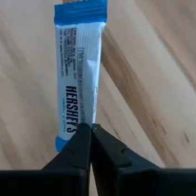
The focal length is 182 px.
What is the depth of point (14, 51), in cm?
14.0
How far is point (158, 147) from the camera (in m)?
0.124
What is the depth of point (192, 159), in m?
0.121
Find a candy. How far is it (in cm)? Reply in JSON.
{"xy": [79, 70], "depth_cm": 10.3}
